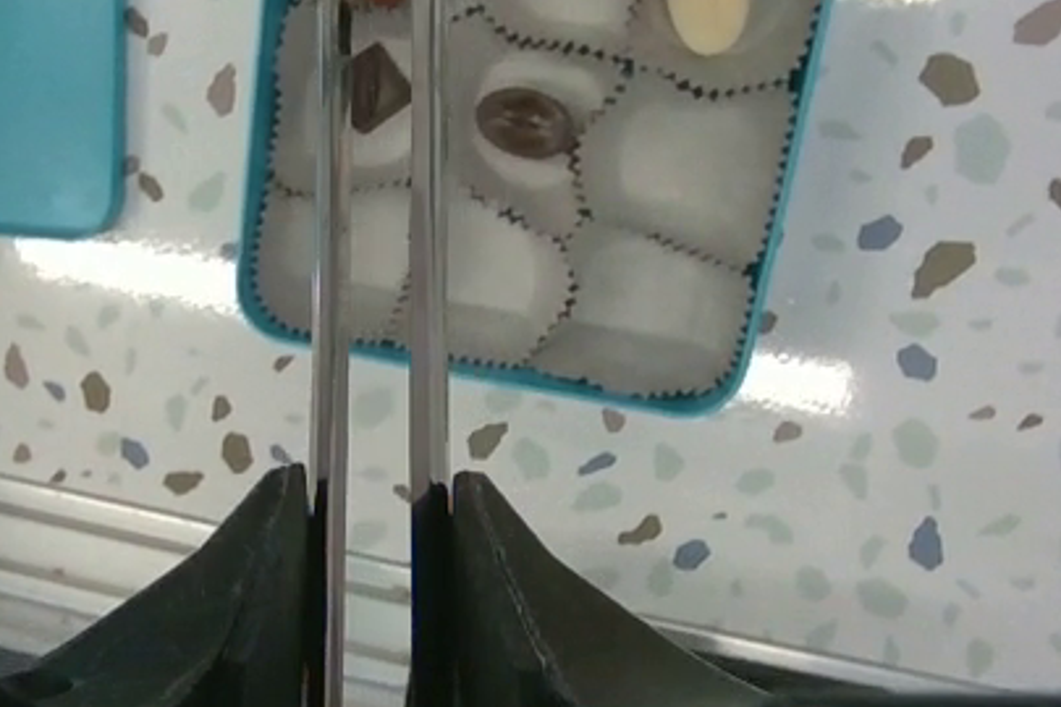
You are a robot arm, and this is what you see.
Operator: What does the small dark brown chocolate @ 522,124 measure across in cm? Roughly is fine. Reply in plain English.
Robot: 3 centimeters
